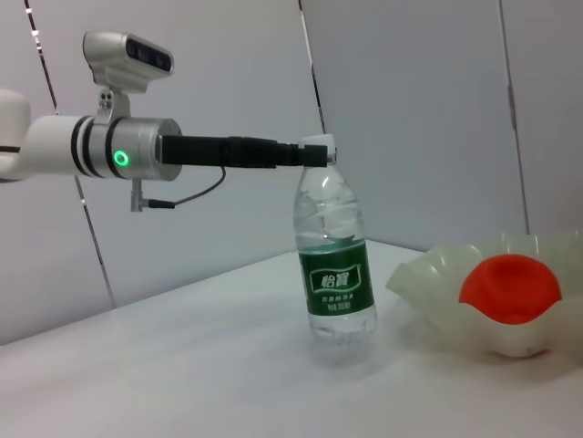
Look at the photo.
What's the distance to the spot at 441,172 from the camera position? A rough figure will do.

28 inches

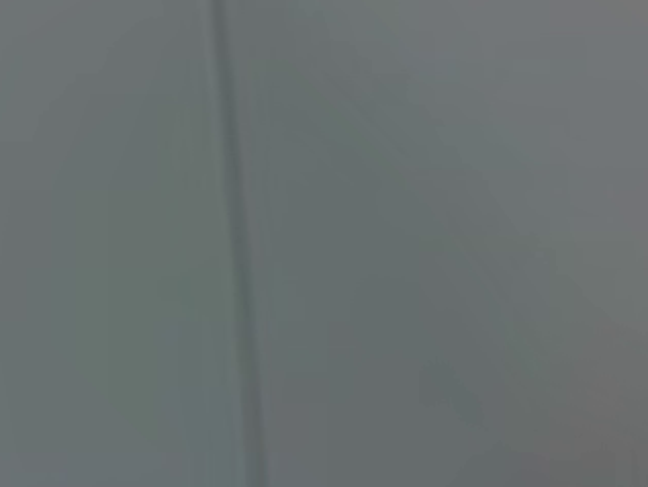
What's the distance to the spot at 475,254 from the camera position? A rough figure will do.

15 inches

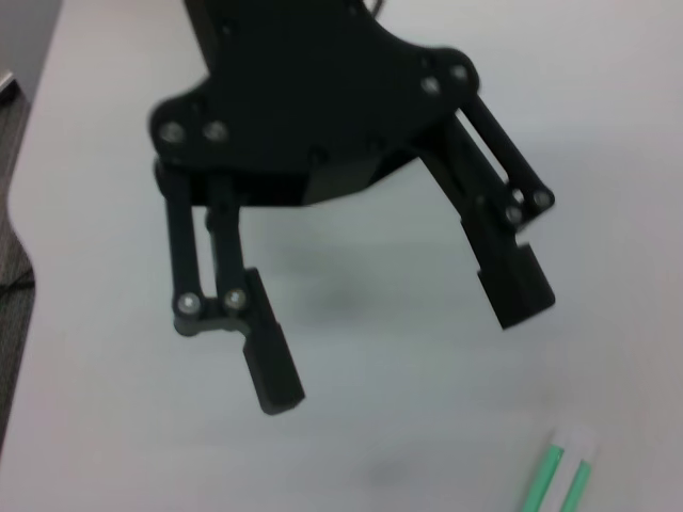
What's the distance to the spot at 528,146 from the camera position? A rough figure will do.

12 inches

